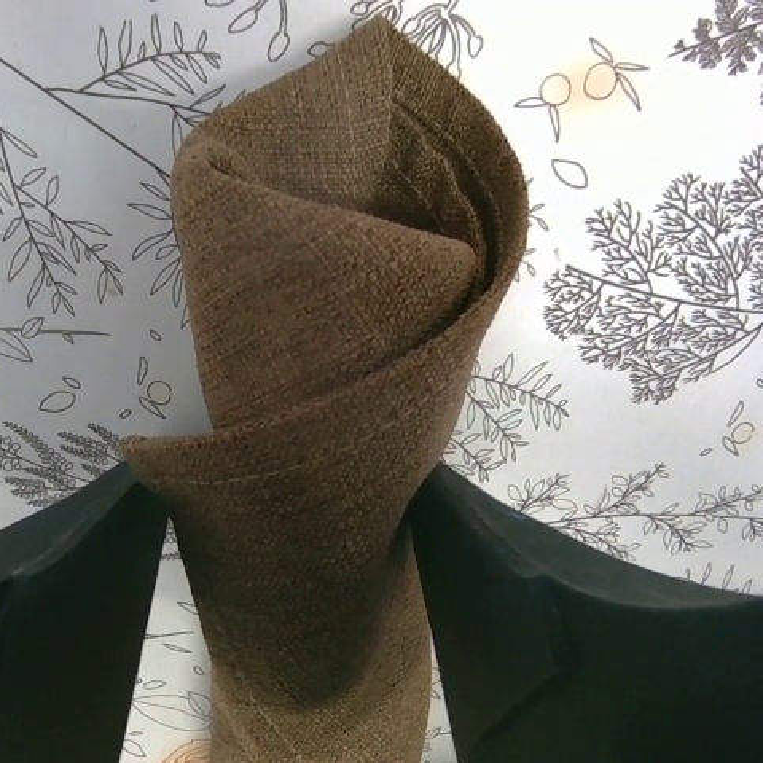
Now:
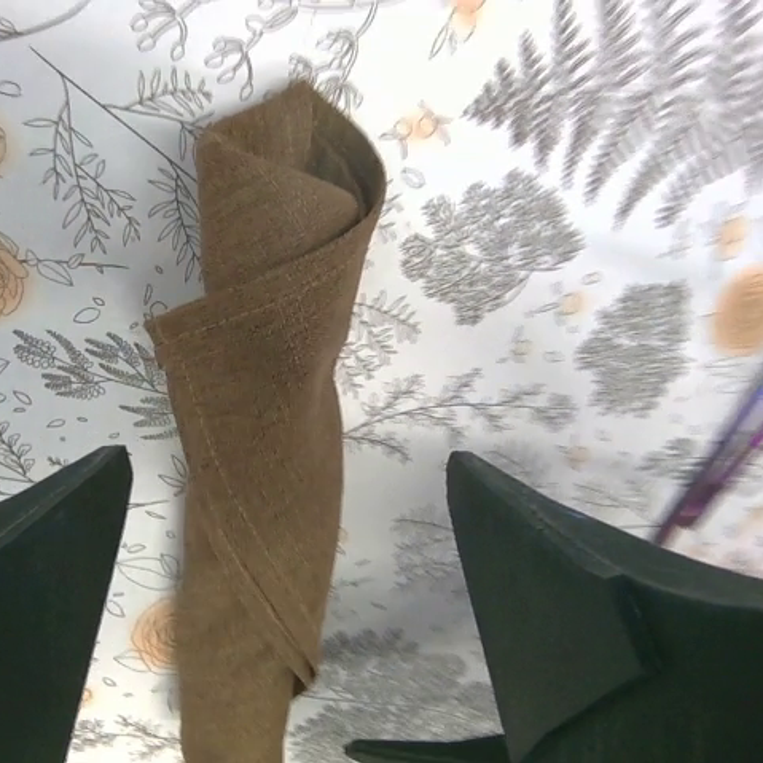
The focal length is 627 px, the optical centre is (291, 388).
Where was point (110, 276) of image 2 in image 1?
[85, 346]
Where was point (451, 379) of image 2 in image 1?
[617, 480]
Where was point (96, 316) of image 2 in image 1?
[70, 402]
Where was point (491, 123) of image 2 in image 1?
[730, 62]
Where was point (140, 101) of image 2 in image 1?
[104, 76]
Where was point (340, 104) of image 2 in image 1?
[444, 52]
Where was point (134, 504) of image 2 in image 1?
[150, 633]
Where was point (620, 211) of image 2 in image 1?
out of view
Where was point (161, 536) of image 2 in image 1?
[186, 671]
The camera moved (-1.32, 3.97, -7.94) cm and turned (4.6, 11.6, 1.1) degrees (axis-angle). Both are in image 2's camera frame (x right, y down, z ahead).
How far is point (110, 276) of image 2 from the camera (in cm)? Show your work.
Match in image 1: (85, 346)
Lens distortion: small
With the camera's turn undone = (85, 346) rotated by (-4.6, -11.6, -1.1) degrees = (-68, 401)
Parallax in x = -68 - 110 = -178 px
Pixels from centre = -68 - 291 = -359 px
Depth = (focal length × move right - pixels from centre × move ahead) / parallax = (627 × (-1.32) - (-359) × (-7.94)) / (-178) = (-827.64 - 2850.46) / (-178) = -3678.1 / (-178) = 20.7 cm
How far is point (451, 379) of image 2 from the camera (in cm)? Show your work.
Match in image 1: (617, 480)
Lens distortion: small
With the camera's turn undone = (617, 480) rotated by (-4.6, -11.6, -1.1) degrees = (475, 518)
Parallax in y = 518 - 379 = 139 px
Pixels from centre = 518 - 388 = 130 px
Depth = (focal length × move down - pixels from centre × move ahead) / parallax = (627 × 3.97 - 130 × (-7.94)) / 139 = (2489.19 - (-1032.2)) / 139 = 3521.39 / 139 = 25.3 cm
